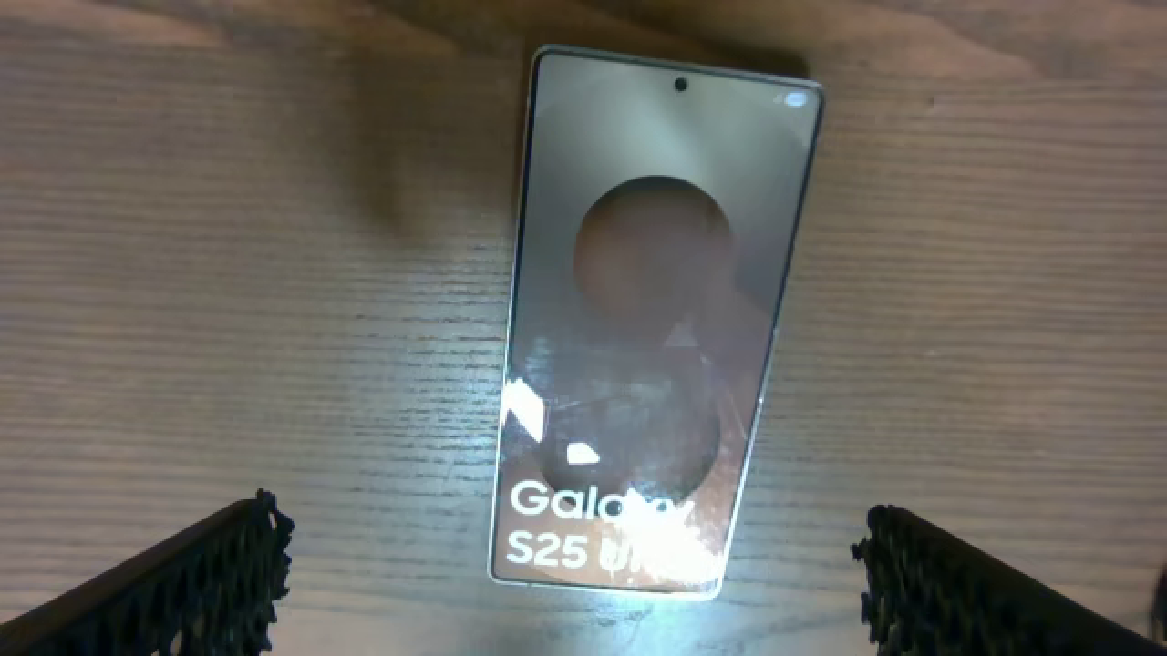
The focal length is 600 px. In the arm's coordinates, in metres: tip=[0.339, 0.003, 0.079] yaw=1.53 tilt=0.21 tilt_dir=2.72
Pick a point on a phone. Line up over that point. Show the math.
Phone: at (670, 144)
Where the gripper would land: (562, 372)
Gap right in the image ≈ 0.027 m
Gap up in the image ≈ 0.064 m
Image right, in the arm's axes = (cos(yaw), sin(yaw)) = (cos(1.53), sin(1.53)) = (0.041, 0.999)
Image up, in the arm's axes = (-sin(yaw), cos(yaw)) = (-0.999, 0.041)
Move = gap right · image right + gap up · image up = 0.027 · (0.041, 0.999) + 0.064 · (-0.999, 0.041) = (-0.063, 0.030) m
Target = tip + move = (0.339, 0.003) + (-0.063, 0.030) = (0.276, 0.033) m
Length of the move = √((-0.063)² + 0.030²) = 0.070 m
Lined up before moving (within 0.02 m)? 0.070 ≥ 0.02, so no
